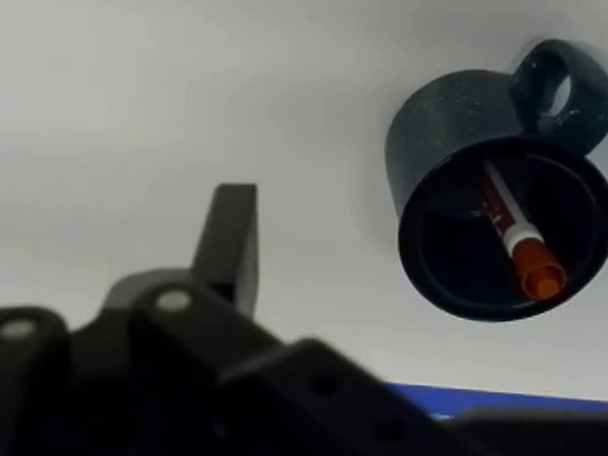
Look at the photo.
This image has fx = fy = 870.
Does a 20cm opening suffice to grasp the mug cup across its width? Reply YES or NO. YES
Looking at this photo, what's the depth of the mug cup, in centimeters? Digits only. 38.8
